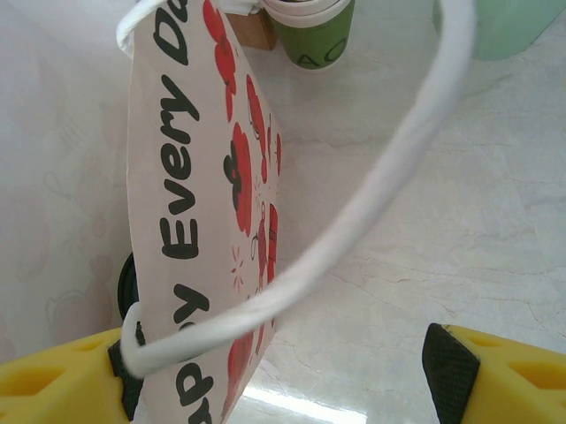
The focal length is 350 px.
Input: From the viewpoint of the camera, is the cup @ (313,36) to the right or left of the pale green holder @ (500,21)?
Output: left
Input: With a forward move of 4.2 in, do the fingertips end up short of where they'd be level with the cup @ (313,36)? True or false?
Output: true
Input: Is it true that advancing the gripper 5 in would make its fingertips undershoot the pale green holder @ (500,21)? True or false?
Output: true
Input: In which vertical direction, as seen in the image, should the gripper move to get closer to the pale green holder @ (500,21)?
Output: up
